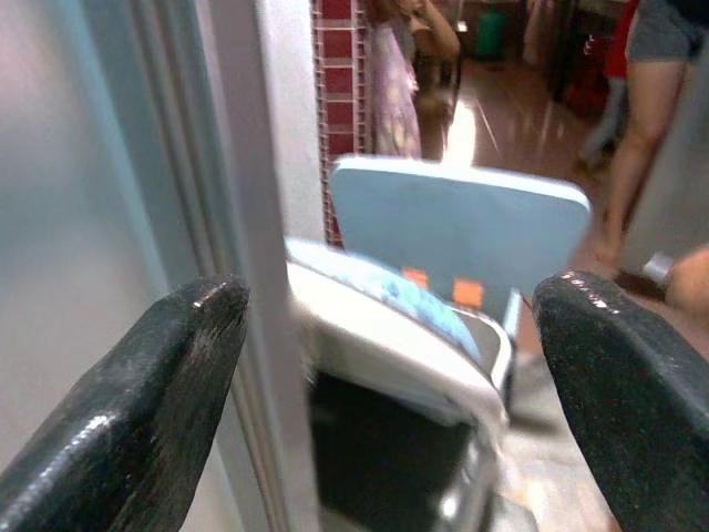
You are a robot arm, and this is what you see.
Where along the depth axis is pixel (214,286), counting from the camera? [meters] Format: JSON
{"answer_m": 0.087}
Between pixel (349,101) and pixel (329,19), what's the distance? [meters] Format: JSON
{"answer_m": 0.121}
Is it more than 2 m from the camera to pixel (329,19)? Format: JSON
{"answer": false}
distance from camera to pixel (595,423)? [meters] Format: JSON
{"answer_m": 0.078}
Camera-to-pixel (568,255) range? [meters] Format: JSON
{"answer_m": 0.612}
